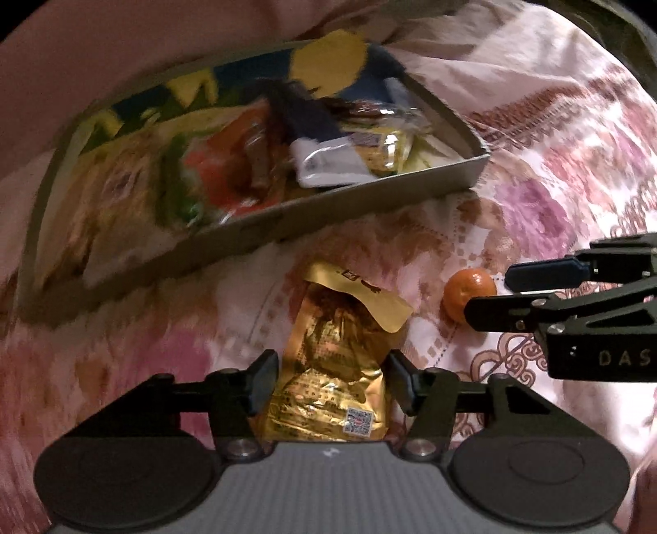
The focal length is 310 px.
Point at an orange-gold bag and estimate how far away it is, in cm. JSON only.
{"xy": [329, 394], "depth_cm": 13.2}
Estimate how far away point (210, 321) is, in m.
0.163
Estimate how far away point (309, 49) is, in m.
0.278
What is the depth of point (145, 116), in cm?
25.1
